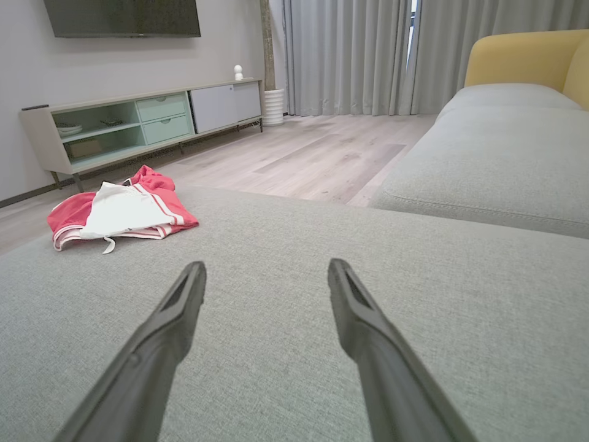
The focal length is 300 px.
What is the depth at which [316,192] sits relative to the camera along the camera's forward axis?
157.6 centimetres

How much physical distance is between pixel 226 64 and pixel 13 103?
1.902m

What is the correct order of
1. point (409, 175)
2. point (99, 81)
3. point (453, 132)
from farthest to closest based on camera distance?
point (99, 81), point (453, 132), point (409, 175)

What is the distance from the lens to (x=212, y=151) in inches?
99.14

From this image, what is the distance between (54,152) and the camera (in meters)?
1.613

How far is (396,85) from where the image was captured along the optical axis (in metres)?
3.424

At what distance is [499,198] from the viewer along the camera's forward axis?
0.536 metres

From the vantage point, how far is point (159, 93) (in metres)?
2.034

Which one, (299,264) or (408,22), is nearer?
(299,264)

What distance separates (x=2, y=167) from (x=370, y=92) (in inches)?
133.92

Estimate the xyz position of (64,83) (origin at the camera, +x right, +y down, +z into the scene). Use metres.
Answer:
(-1.475, -0.888, 1.831)

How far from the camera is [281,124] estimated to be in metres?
3.444

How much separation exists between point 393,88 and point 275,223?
3.513 metres

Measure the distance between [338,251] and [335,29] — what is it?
383.2cm

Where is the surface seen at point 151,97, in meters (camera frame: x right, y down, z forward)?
(-0.976, -0.840, 2.027)

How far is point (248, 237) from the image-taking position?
1.196 ft

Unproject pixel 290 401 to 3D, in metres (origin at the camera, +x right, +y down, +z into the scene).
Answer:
(-0.002, 0.114, 0.182)

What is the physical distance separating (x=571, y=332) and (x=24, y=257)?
0.596 metres

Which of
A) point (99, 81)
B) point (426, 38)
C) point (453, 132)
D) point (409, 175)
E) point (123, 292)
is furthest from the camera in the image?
point (426, 38)

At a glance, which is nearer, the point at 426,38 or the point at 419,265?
the point at 419,265

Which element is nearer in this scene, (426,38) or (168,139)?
(168,139)

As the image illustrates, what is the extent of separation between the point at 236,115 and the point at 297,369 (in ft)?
9.289

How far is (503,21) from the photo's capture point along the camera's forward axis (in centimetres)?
284.0
